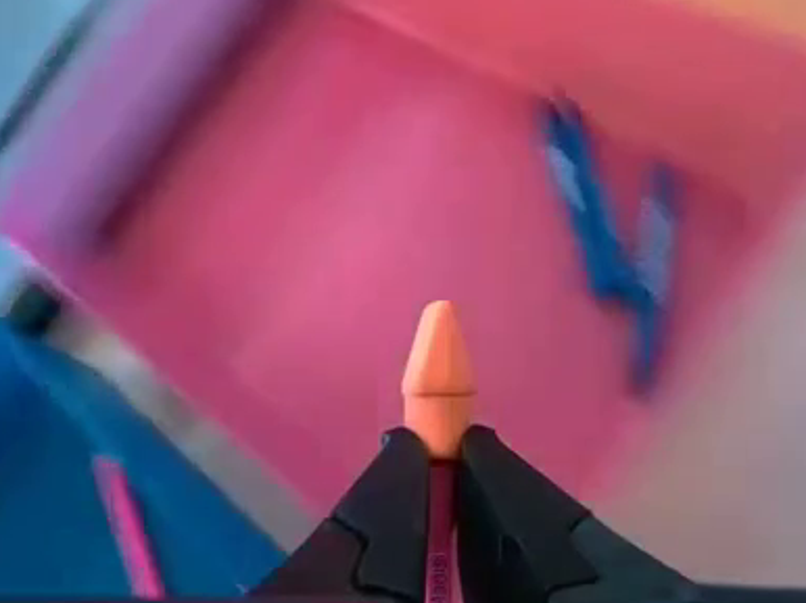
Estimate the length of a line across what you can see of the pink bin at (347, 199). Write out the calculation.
Actual size ≈ 26.3 cm
Edges: (140, 6), (696, 365)
Size in the image = √((696 − 140)² + (365 − 6)²) = 662 px
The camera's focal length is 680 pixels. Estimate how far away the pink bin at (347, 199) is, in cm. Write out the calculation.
Depth = focal length × actual size / size in the image = 680 × 26.3 / 662 = 27.0 cm
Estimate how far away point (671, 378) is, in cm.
23.3
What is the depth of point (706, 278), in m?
0.236
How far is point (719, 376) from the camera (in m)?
0.228
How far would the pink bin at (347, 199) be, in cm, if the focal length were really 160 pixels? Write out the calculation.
Depth = focal length × actual size / size in the image = 160 × 26.3 / 662 = 6.4 cm
